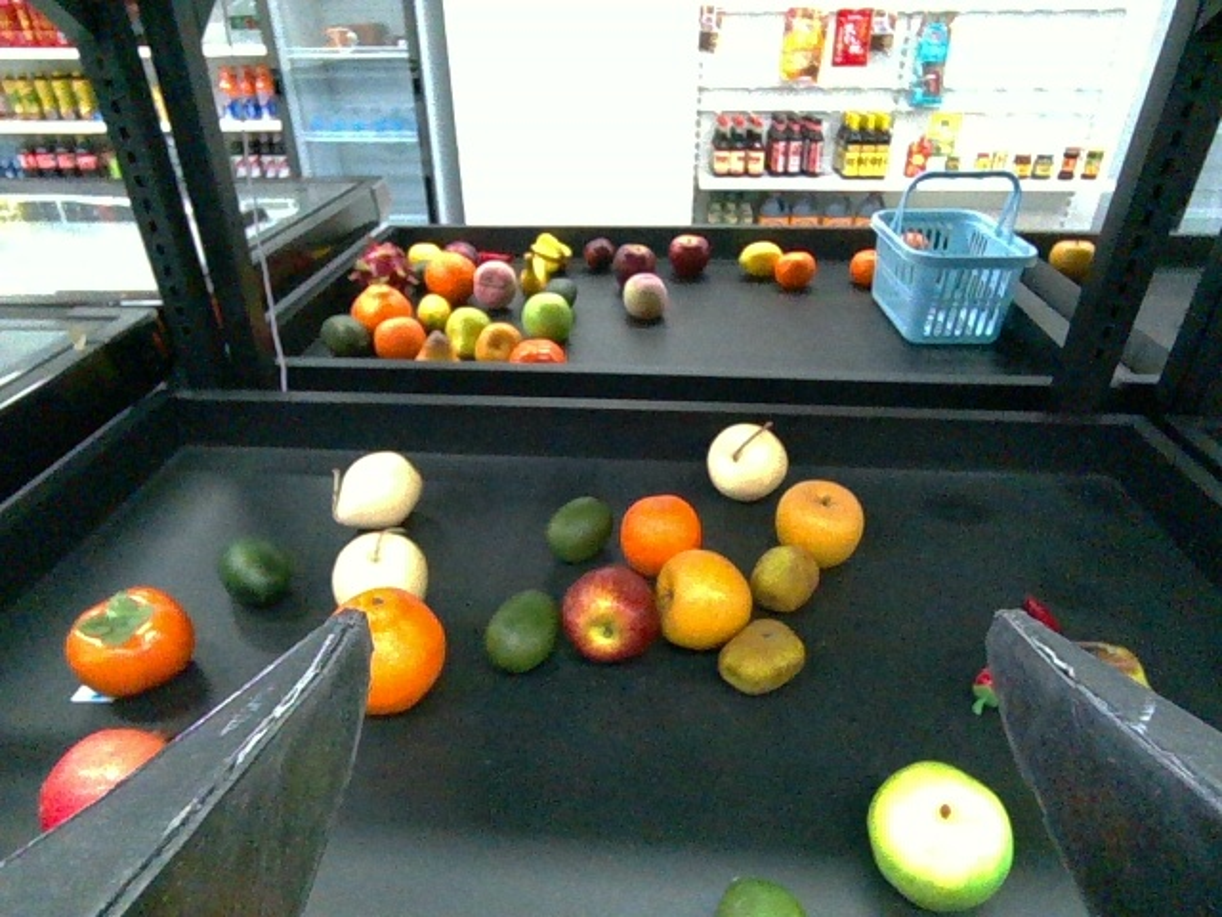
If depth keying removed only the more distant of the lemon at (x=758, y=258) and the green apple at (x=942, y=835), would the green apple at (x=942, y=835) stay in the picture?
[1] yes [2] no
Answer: 1
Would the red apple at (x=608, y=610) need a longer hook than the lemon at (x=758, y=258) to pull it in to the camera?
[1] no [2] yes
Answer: 1
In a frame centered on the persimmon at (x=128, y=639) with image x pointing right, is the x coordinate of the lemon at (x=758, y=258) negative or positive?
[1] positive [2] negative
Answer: 1
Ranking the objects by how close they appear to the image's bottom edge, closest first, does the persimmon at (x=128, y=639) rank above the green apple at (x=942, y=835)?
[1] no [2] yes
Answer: 1
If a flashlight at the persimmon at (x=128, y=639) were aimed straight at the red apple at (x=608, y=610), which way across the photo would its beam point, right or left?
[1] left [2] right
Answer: 2
